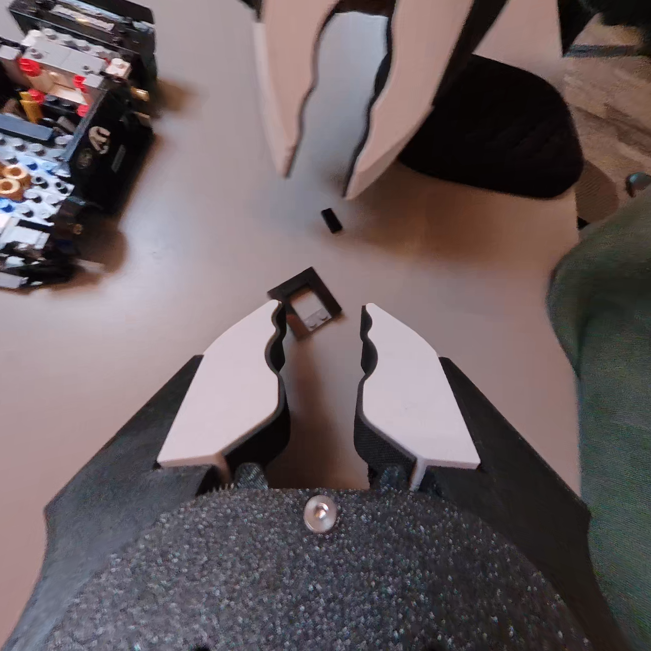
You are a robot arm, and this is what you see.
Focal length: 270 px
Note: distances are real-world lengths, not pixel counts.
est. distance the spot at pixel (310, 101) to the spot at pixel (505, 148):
152 mm.
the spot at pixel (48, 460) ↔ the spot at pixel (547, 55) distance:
532 mm.
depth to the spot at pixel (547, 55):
295 mm.
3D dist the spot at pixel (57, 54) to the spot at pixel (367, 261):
201 mm.
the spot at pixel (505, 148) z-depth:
209 mm.
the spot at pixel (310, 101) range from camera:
207 mm.
